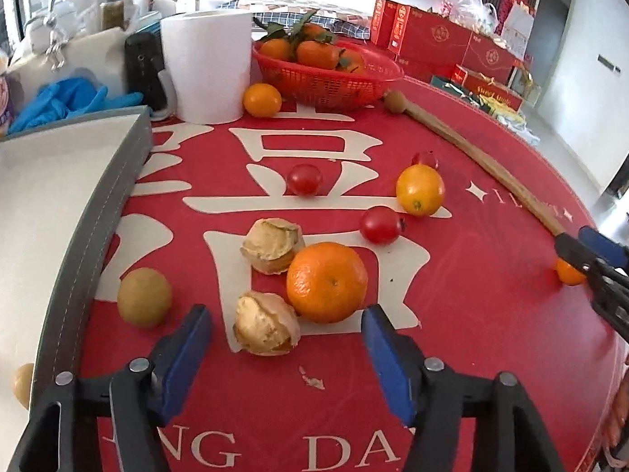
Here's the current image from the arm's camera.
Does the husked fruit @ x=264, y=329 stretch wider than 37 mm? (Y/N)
N

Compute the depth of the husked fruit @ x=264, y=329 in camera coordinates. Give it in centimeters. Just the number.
10

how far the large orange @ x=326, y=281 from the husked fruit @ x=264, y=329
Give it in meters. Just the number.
0.03

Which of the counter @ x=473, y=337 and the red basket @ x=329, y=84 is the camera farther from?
red basket

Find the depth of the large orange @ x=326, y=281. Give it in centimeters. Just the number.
11

